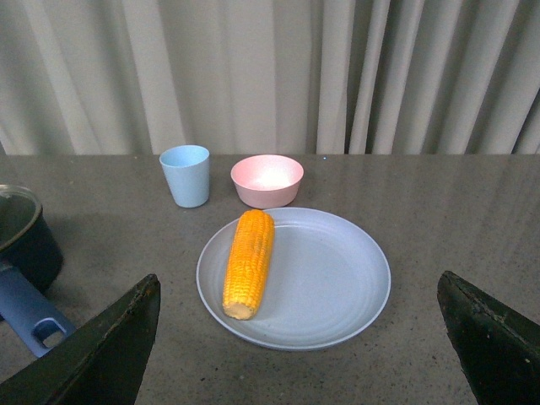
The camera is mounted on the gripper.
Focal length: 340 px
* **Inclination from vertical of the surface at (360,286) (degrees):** 73°
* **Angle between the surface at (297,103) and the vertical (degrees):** 3°
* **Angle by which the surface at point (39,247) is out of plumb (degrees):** 3°
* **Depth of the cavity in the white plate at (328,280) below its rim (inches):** 1.0 inches
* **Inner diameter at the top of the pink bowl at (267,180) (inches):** 4.2 inches
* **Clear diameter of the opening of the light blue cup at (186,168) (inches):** 2.8 inches
